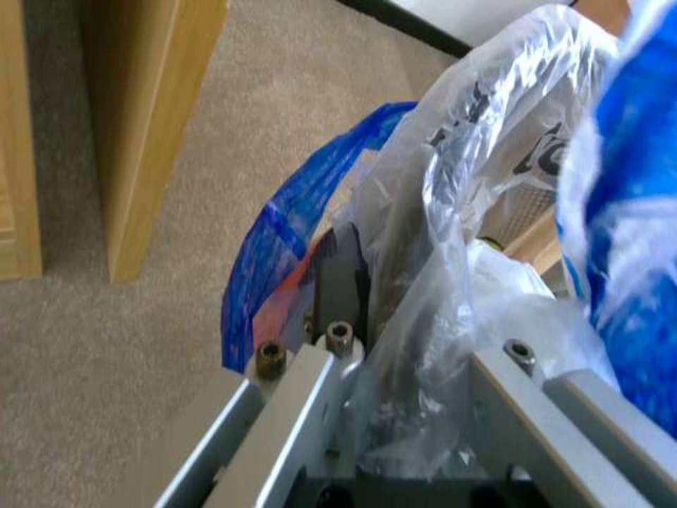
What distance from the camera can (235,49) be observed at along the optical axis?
638 mm

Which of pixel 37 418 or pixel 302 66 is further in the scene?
pixel 302 66

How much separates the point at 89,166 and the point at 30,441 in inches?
9.98

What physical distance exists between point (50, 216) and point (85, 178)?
5.6 centimetres

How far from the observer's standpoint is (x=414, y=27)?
974 mm

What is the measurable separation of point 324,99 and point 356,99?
8.0 centimetres

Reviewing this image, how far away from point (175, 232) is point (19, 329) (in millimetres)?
176

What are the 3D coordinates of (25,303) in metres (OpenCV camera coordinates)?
(-0.334, 0.040, 0.364)

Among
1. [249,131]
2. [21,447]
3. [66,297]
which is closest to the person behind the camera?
[21,447]

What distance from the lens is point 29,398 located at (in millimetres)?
339

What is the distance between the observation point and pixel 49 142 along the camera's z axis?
1.420ft

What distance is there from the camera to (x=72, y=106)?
0.462 m

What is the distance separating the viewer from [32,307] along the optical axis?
366 mm

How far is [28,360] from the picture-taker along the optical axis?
34.9 centimetres

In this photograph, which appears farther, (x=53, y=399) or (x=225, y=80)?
(x=225, y=80)

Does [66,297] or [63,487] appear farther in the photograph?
[66,297]

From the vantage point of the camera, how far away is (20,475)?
1.038 ft

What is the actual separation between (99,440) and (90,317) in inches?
4.06

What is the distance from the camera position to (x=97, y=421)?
1.167 ft

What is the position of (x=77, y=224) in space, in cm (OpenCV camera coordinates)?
(-31.9, -2.6, 41.6)

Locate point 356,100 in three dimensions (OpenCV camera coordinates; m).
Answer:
(0.038, -0.242, 0.728)

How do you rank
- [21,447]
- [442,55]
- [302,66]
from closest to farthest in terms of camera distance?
[21,447]
[302,66]
[442,55]

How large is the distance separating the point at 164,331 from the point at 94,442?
0.345 ft
